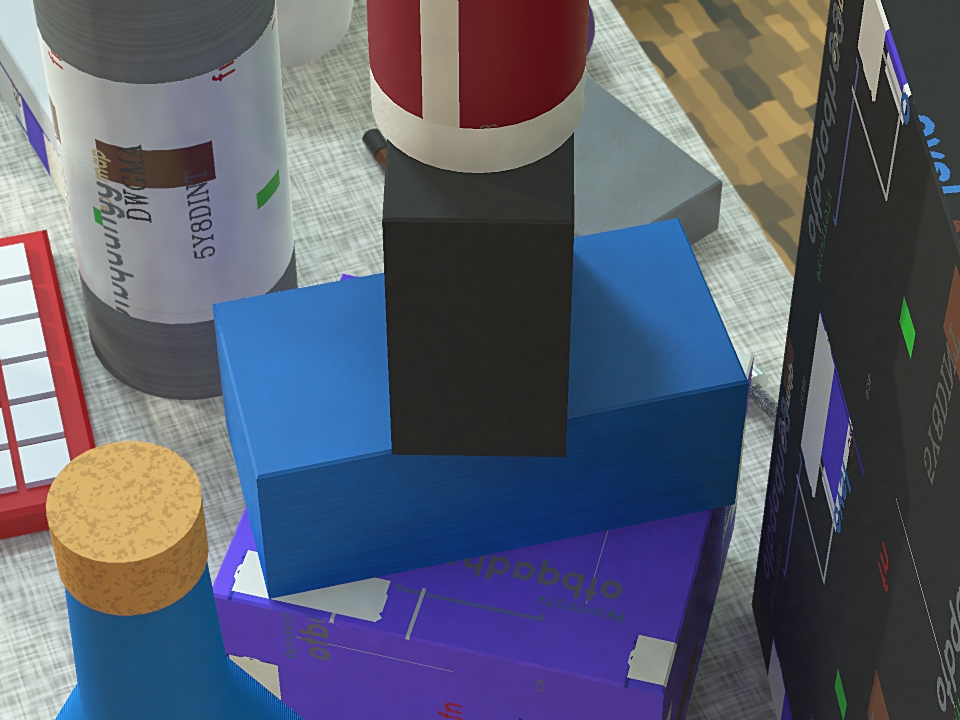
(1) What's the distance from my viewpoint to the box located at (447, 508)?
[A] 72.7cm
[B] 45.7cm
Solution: A
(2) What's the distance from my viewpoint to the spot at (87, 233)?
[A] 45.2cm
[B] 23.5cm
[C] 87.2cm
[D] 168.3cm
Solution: C
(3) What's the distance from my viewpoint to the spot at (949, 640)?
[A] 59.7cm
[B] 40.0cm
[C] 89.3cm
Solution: A
